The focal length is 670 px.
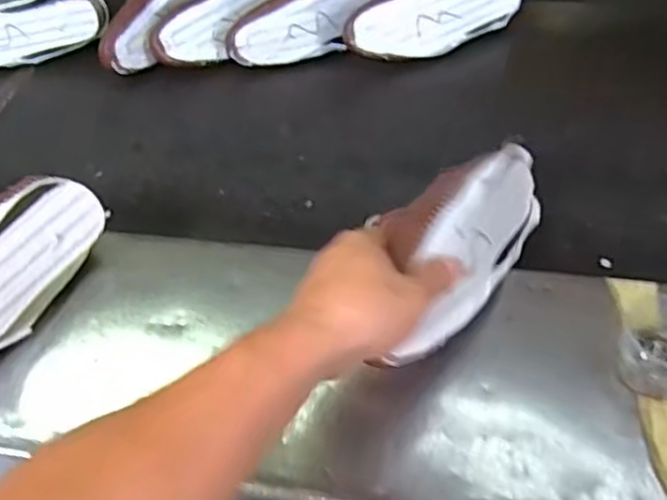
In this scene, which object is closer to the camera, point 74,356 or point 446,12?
point 74,356

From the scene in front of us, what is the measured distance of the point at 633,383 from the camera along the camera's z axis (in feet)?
1.611

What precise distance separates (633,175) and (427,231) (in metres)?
0.378

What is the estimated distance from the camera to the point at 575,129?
78.7cm

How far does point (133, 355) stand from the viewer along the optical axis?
51.4 centimetres

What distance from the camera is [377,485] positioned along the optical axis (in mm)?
444

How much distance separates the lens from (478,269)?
49.5cm

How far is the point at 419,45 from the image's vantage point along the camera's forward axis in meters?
0.877

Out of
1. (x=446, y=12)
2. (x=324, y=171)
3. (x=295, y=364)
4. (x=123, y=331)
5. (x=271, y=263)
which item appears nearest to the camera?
(x=295, y=364)

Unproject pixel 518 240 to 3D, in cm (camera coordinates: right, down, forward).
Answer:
(14.9, -0.8, 56.5)

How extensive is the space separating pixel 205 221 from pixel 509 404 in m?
0.344

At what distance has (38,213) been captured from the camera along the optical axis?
19.75 inches

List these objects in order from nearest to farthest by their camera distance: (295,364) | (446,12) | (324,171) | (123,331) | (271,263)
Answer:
(295,364) → (123,331) → (271,263) → (324,171) → (446,12)

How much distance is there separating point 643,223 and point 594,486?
33.4cm

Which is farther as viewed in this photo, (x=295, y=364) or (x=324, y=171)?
(x=324, y=171)

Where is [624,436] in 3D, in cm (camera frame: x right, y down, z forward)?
(19.6, 12.7, 48.0)

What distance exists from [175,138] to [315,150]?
17.1 cm

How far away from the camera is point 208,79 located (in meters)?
0.881

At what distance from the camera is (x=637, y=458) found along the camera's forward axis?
0.466m

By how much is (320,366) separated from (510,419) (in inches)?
7.06

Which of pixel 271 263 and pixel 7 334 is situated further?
pixel 271 263

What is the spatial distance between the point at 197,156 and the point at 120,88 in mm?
212

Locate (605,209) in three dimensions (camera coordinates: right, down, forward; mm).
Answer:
(274, -42, 711)
